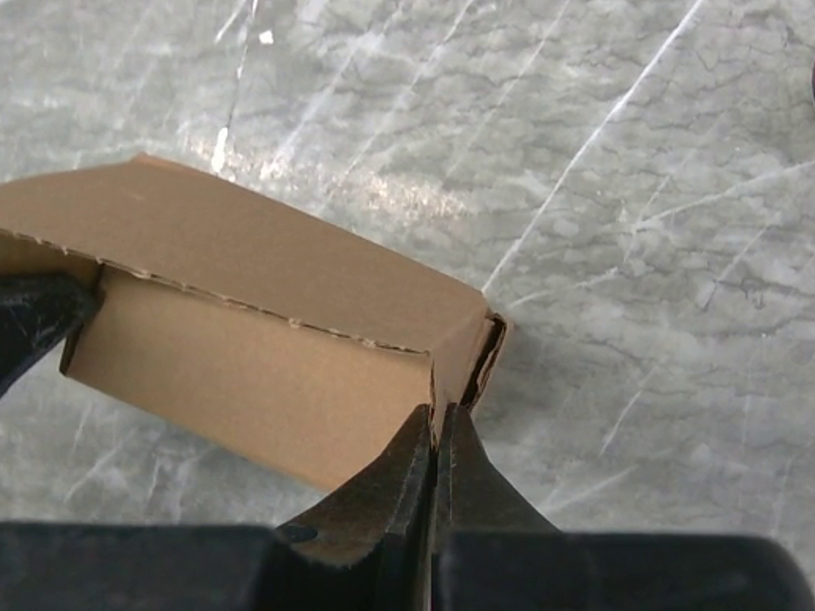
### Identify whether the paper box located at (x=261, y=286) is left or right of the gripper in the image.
Left.

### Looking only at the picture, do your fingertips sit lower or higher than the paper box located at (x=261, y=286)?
Lower.

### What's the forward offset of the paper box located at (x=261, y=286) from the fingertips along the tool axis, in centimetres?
Around 2.0 centimetres.

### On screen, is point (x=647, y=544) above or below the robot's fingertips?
Below.

